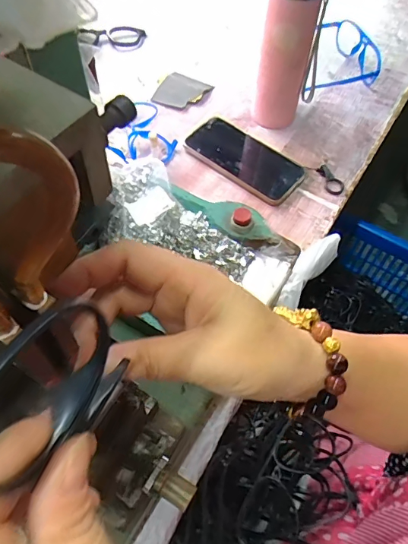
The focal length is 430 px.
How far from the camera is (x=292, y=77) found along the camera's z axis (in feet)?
1.85

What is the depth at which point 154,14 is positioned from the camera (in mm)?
1189

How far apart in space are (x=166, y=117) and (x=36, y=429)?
0.56 meters

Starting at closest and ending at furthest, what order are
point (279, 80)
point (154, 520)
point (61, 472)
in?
1. point (61, 472)
2. point (154, 520)
3. point (279, 80)

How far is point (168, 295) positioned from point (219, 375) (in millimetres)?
49

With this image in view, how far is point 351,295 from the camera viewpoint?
90.0cm

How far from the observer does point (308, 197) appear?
553 mm

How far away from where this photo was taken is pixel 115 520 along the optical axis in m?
0.31

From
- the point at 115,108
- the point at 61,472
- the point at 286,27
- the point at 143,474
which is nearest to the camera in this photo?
the point at 61,472

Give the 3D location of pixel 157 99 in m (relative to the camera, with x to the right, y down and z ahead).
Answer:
(-0.070, -0.261, 0.642)

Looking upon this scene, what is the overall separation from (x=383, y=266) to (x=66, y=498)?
0.99 metres

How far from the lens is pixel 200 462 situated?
0.39 meters

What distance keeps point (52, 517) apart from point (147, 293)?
121mm

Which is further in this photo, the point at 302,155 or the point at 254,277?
the point at 302,155

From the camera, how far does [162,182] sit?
444 mm

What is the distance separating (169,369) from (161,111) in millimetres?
497

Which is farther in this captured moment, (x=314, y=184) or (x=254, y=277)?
(x=314, y=184)

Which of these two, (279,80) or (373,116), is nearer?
(279,80)

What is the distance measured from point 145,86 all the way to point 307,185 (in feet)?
0.97

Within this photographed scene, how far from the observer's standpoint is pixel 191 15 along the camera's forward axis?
1.19m

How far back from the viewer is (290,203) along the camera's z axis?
0.55m

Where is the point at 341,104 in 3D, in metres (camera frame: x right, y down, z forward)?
(0.214, -0.261, 0.661)

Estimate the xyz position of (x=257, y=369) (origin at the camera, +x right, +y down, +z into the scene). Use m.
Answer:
(0.027, 0.049, 0.218)
